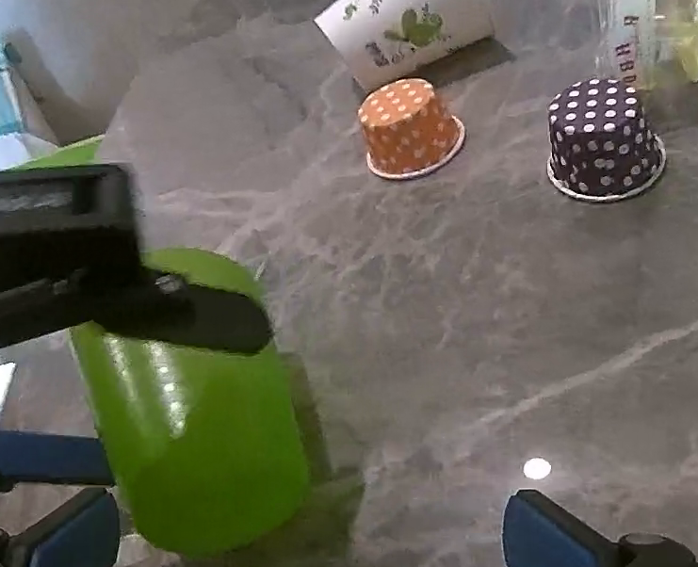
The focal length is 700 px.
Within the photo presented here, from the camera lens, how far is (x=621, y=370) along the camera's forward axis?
199mm

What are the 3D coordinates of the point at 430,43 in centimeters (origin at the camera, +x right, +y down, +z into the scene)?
(4.1, -12.0, 33.6)

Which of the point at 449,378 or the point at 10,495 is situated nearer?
the point at 449,378

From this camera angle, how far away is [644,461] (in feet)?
0.582

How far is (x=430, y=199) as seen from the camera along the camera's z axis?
0.289 m

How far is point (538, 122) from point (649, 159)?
0.215 ft

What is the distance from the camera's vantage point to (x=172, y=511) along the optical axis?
0.581 ft

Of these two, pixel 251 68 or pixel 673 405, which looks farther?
pixel 251 68

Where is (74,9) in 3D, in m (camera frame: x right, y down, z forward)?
(-0.336, -0.347, 0.784)

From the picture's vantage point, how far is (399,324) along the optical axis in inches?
9.85

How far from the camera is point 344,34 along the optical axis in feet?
1.091

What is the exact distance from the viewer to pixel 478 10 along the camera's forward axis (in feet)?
1.075

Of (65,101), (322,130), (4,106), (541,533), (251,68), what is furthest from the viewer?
(65,101)

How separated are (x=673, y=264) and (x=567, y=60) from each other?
0.477 feet

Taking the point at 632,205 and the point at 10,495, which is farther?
the point at 10,495

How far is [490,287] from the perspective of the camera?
0.799 feet

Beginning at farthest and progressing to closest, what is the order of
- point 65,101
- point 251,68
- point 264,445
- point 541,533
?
point 65,101
point 251,68
point 264,445
point 541,533

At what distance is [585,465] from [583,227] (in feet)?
0.312

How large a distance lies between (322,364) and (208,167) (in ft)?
0.601

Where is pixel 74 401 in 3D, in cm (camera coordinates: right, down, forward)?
(-12.4, 5.3, 29.8)

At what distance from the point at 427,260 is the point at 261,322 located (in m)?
0.108

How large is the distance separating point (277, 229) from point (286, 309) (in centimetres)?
5.5

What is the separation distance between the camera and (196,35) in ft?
1.880
